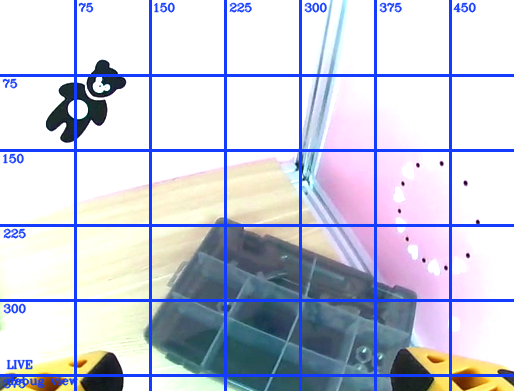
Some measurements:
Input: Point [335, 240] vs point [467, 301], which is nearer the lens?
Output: point [467, 301]
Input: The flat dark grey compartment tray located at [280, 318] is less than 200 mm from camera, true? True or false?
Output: false
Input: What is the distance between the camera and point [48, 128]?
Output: 405 mm
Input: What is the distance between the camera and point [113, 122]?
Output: 453 mm
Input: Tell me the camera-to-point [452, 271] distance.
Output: 365 mm
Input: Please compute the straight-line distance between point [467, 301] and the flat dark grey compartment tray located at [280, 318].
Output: 259 mm
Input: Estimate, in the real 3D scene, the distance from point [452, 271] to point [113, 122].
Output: 543 mm
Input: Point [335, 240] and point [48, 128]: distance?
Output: 511 mm
